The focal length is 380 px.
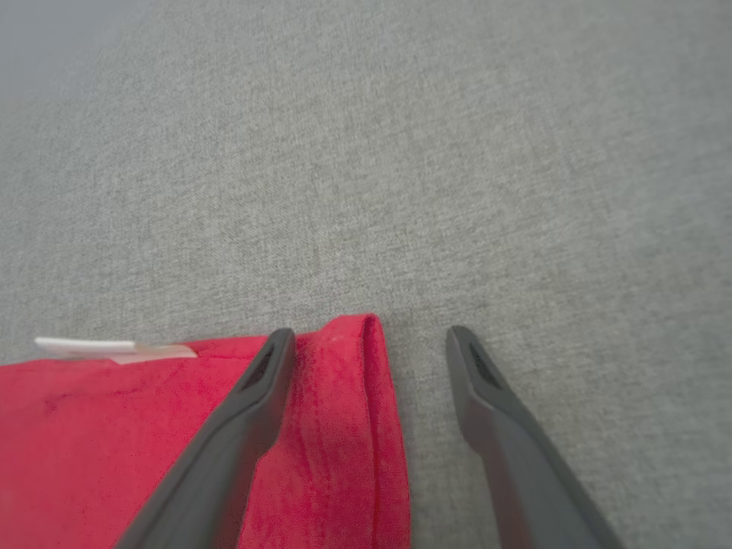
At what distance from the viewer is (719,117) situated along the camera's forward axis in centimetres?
9.0

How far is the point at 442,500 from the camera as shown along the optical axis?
0.090 meters

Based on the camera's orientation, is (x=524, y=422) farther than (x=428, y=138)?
No

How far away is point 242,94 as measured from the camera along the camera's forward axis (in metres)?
0.149

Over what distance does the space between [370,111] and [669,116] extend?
3.28 inches

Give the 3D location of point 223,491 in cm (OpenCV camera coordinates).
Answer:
(-2.4, 3.6, 6.1)

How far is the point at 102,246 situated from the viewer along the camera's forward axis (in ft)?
0.504

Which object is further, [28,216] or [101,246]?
[28,216]

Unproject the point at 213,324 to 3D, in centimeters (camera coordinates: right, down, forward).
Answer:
(-5.0, 1.6, 12.3)

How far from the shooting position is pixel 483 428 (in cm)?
7.6

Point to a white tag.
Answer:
(113, 348)

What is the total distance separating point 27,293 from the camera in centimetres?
16.6

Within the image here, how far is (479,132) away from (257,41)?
0.356 ft

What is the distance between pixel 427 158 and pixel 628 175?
0.053 meters

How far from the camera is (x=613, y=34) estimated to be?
10.4 centimetres

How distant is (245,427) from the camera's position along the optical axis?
0.238 feet

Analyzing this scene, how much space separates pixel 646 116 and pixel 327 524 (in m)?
0.133

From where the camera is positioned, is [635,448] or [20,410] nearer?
[635,448]
